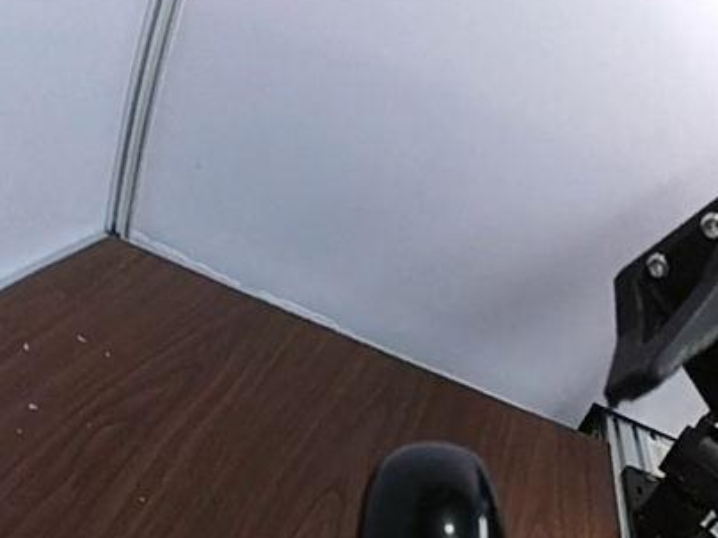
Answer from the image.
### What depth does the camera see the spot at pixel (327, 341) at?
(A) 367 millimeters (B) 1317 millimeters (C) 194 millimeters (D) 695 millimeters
(D) 695 millimeters

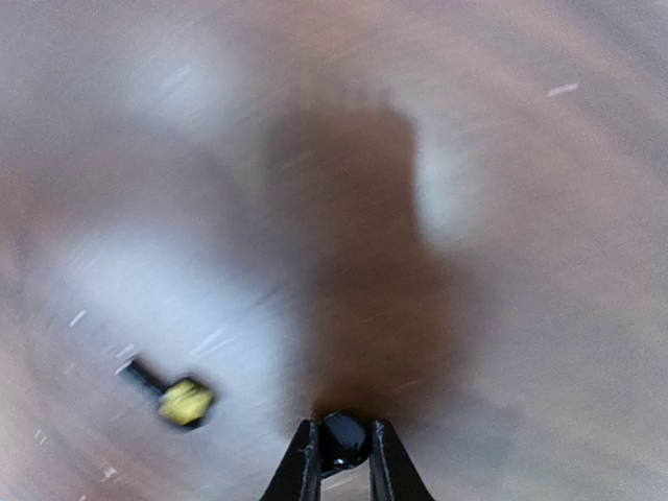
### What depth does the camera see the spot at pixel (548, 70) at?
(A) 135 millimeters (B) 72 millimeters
(B) 72 millimeters

